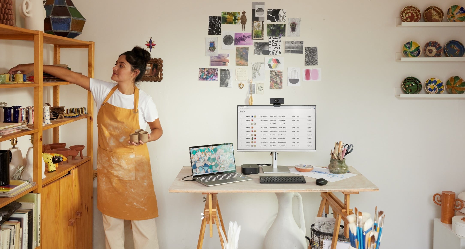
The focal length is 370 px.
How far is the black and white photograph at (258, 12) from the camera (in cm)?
290.2
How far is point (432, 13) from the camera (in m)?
2.828
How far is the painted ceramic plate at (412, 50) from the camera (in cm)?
285.5
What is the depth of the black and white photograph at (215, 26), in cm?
290.8
